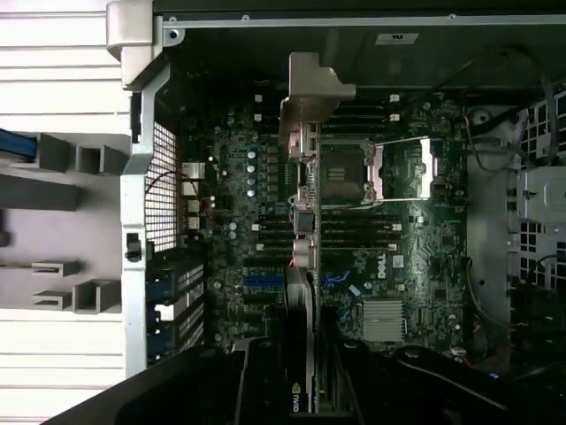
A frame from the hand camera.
[request] is the spot at <335, 166> further away than 300 millimeters from cam
Reply YES or NO.
[reply] YES
[request] Give an estimate of the distance between the spot at <126, 389> and the spot at <281, 227>.
[reply] 301 millimeters
[request] Next, the distance between the spot at <234, 287> and the spot at <410, 160>.
[reply] 236 millimeters
[request] The spot at <470, 235> and the spot at <126, 389>: which is further from the camera?
[reply] the spot at <470, 235>
[request] Estimate depth: the spot at <234, 287>.
[reply] 383 millimeters
[request] Judge whether the spot at <418, 263> lies more than 200 millimeters away from the camera. Reply YES or NO.
[reply] YES
[request] What is the depth value of the spot at <410, 160>?
[reply] 376 millimeters
